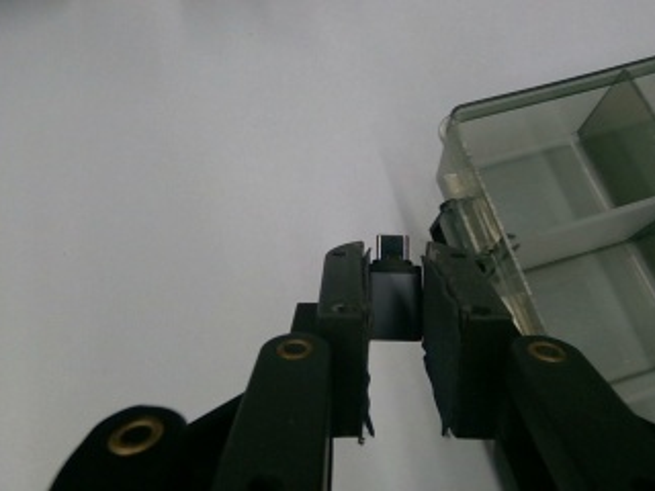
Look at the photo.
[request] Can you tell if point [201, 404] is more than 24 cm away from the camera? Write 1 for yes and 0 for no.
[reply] 0
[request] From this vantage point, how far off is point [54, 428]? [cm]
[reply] About 16.1 cm
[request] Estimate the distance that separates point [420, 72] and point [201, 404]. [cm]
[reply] About 16.7 cm
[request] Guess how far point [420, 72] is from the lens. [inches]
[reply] About 8.0 in
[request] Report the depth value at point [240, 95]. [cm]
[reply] About 20.6 cm
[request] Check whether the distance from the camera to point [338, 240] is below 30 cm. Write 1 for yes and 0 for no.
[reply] 1
